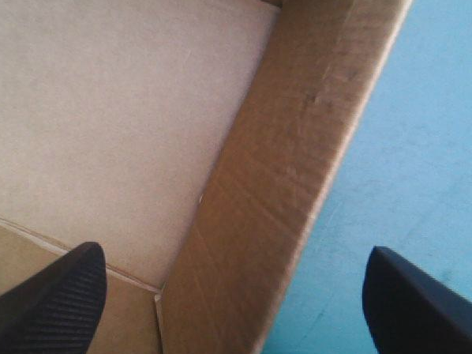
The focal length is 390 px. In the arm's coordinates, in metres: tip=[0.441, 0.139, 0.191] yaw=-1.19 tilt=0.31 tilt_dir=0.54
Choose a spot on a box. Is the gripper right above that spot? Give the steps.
Box: at (219, 291)
Going straight down, the gripper lands at: (237, 254)
Gap right in the picture: about -0.007 m
Gap up in the picture: about -0.017 m
Picture right, in the arm's axes = (cos(yaw), sin(yaw)) = (cos(-1.19), sin(-1.19)) = (0.372, -0.928)
Picture up, in the arm's axes = (-sin(yaw), cos(yaw)) = (0.928, 0.372)
Move = gap right * picture right + gap up * picture up = -0.007 * (0.372, -0.928) + (-0.017) * (0.928, 0.372) = (-0.018, 0.000) m
New position = tip + move = (0.441, 0.139) + (-0.018, 0.000) = (0.423, 0.139) m
Distance to move = sqrt((-0.018)^2 + 0.000^2) = 0.018 m
Lined up (within 0.02 m)? 0.018 < 0.02, so yes
